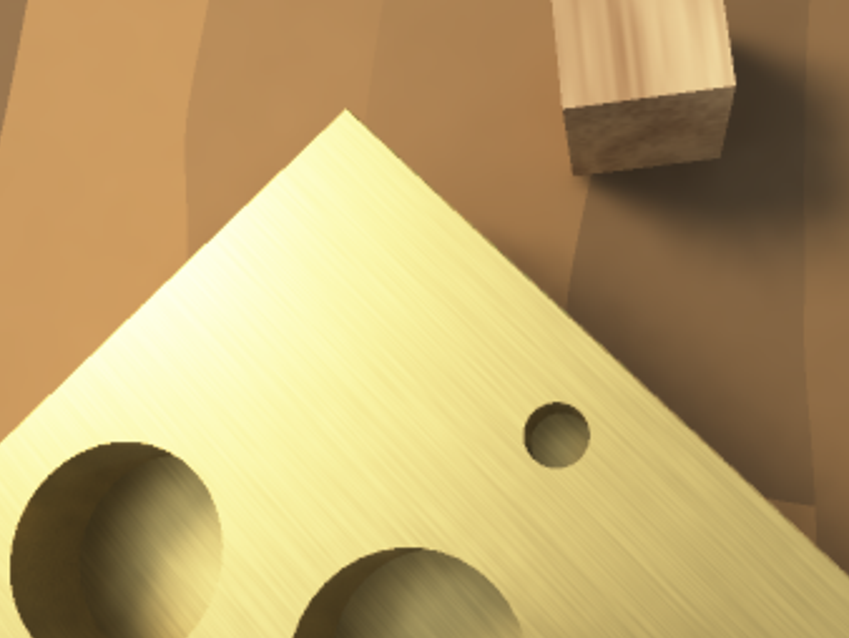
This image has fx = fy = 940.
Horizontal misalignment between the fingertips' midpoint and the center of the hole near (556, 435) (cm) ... 4.5 cm
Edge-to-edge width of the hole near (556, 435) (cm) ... 1.2 cm
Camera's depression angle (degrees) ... 71 deg
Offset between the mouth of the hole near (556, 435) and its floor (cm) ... 1.3 cm
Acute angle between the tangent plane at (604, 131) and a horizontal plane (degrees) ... 90 deg
